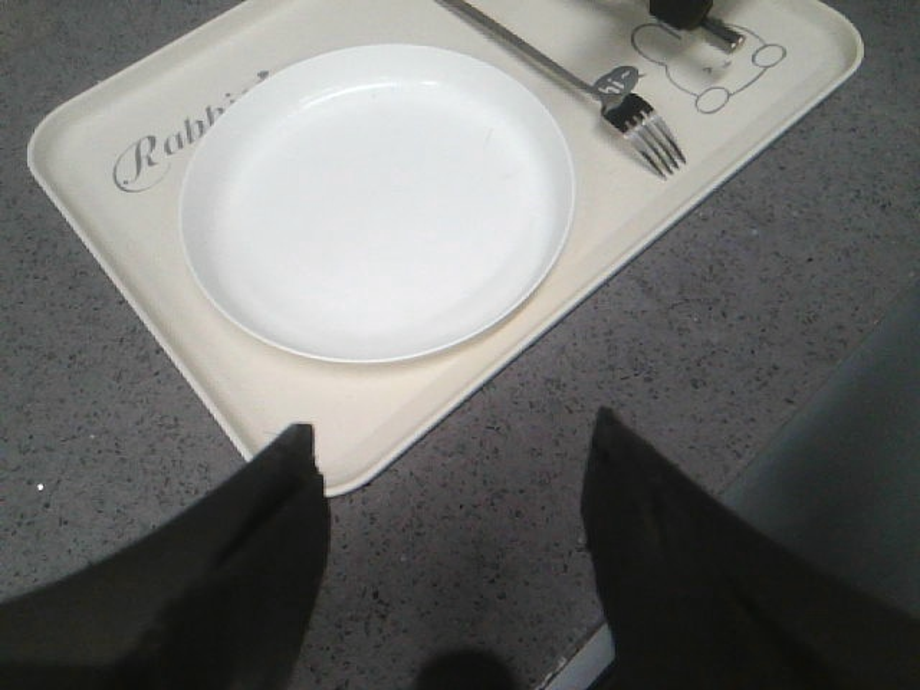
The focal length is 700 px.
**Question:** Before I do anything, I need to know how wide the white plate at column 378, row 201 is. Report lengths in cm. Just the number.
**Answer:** 18.3

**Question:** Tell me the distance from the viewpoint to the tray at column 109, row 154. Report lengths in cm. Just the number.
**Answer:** 37.2

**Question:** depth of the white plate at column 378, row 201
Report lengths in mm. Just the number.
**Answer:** 347

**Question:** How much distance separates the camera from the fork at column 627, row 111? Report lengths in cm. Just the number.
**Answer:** 34.8

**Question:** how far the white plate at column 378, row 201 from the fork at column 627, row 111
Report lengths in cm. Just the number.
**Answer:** 13.0

